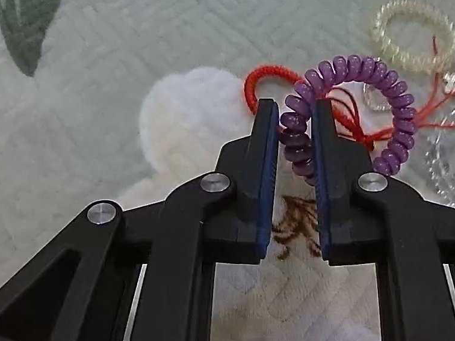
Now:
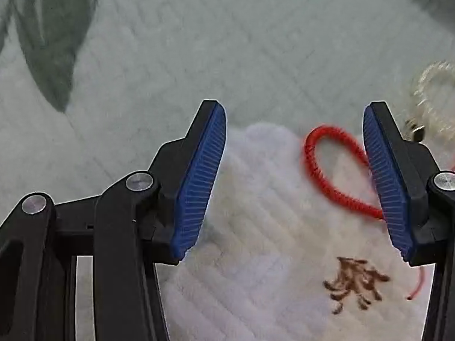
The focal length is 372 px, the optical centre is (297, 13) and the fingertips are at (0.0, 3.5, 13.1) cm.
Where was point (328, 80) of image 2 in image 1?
[276, 28]
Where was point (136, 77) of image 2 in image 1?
[92, 42]
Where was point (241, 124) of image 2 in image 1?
[181, 70]
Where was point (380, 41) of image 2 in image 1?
out of view
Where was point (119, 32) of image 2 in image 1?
[81, 10]
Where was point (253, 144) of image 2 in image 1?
[192, 87]
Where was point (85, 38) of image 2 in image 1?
[53, 18]
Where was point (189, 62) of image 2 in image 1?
[139, 25]
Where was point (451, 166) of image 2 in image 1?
[423, 102]
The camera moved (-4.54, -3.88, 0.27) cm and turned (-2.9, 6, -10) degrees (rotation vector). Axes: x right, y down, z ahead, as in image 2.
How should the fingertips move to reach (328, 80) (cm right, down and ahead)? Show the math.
Match in image 1: (276, 28)
Lens distortion: small
Without the rotation = (276, 28) rotated by (2.9, -6, 10) degrees = (236, 2)
Shift in x = 236 - 328 = -92 px
Pixels from centre = 236 - 297 = -61 px
Depth = (focal length * move right - pixels from centre * move ahead) / shift = (372 * (-4.54) - (-61) * 0.27) / (-92) = (-1688.88 - (-16.47)) / (-92) = -1672.41 / (-92) = 18.2 cm
Right of the camera = (x - centre x) * depth / focal length = (328 - 297) * 18.2 / 372 = 1.5 cm
Down from the camera = (y - centre y) * depth / focal length = (80 - 13) * 18.2 / 372 = 3.3 cm
Offset = (right, down, depth) - fingertips = (1.5, 3.3, 18.2) - (0.0, 3.5, 13.1) = (1.5, -0.2, 5.1) cm
Between the fingers? no
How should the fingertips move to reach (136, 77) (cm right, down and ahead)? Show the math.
Match in image 1: (92, 42)
Lens distortion: too large to triangulate
Estimated depth ~ 14.2 cm
Right of the camera ~ -6.7 cm
Down from the camera ~ 2.6 cm
Offset = (right, down, depth) - fingertips = (-6.7, 2.6, 14.2) - (0.0, 3.5, 13.1) = (-6.7, -0.9, 1.1) cm
Between the fingers? no
